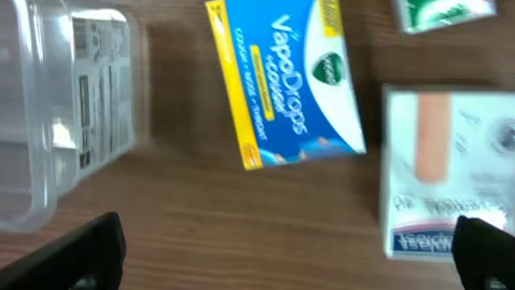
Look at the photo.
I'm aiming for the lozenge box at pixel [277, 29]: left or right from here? From the hand's current position, the lozenge box at pixel [277, 29] is to the left.
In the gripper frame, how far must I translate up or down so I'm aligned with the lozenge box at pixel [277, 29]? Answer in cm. The gripper's vertical error to the lozenge box at pixel [277, 29], expressed in its own frame, is 2.4 cm up.
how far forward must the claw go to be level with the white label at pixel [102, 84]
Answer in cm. The fingertips would come level with the white label at pixel [102, 84] after a forward move of 12.7 cm.
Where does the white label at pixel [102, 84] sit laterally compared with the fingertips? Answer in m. Measured sideways from the fingers, the position of the white label at pixel [102, 84] is 0.121 m left.
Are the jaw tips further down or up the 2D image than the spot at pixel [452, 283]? The jaw tips are further up in the 2D image.
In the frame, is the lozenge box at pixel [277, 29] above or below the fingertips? The lozenge box at pixel [277, 29] appears above the fingertips in the frame.
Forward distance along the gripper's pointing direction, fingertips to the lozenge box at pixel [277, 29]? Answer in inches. Counting only the direction the gripper points, the lozenge box at pixel [277, 29] is ahead of the jaw tips by 5.5 in.
